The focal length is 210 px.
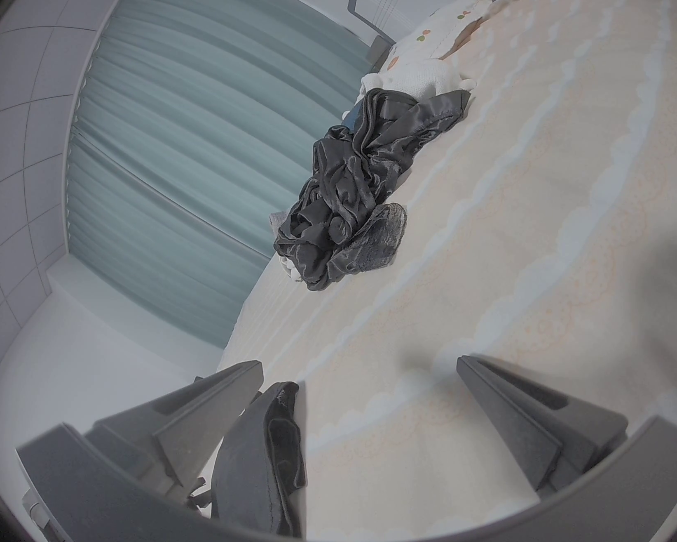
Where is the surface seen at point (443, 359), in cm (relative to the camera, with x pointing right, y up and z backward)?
(5.1, -4.5, -9.6)

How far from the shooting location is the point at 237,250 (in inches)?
66.84

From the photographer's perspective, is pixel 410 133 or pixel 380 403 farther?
pixel 410 133

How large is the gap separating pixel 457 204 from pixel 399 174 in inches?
5.06

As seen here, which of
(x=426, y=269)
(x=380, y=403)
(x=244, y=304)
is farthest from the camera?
(x=244, y=304)

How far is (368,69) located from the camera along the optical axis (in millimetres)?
985

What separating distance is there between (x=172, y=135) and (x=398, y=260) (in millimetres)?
1839

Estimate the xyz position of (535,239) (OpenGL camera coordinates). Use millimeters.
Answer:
(92, 13, -76)

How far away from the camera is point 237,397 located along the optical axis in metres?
0.08

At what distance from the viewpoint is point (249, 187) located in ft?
4.61

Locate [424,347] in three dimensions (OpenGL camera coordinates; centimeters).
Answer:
(4.7, -4.2, -11.0)

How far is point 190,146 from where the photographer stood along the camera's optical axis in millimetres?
1196

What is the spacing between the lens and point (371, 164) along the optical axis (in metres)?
0.25

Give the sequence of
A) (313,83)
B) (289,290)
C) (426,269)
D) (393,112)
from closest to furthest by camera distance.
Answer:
(426,269)
(393,112)
(289,290)
(313,83)

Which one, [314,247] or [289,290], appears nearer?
[314,247]

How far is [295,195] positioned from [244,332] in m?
1.01

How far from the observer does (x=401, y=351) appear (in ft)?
0.40

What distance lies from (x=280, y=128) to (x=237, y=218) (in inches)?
28.68

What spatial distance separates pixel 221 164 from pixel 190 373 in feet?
7.21

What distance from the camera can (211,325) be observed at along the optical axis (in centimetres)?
222.1

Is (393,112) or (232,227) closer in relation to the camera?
(393,112)

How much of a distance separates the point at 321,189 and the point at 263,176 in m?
1.32

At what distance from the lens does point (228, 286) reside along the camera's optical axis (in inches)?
75.29
